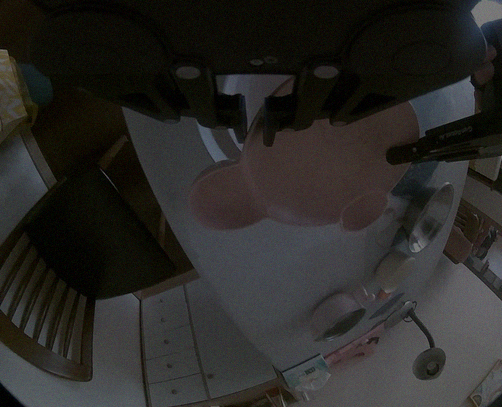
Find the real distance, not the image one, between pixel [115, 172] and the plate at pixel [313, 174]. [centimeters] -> 99.1 cm
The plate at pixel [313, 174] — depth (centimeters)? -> 19.1 cm
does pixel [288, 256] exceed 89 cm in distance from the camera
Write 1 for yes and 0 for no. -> 0
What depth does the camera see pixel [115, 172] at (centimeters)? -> 91.3 cm
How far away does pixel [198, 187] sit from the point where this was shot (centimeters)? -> 14.8 cm
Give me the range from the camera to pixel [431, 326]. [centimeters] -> 84.0 cm
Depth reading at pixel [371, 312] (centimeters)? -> 67.7 cm
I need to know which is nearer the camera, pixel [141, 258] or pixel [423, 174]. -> Pixel [423, 174]
